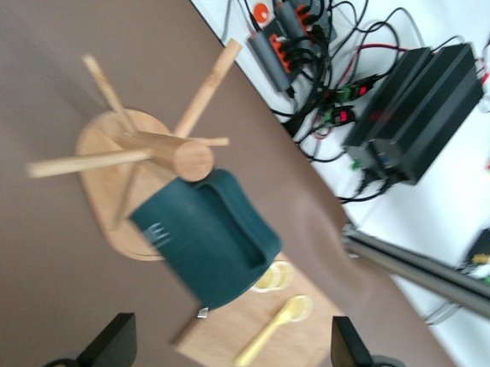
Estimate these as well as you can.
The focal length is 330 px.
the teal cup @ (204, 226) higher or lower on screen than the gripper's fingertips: higher
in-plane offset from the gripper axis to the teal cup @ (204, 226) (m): left by 0.022 / up by 0.047
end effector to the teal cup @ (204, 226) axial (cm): 4.9
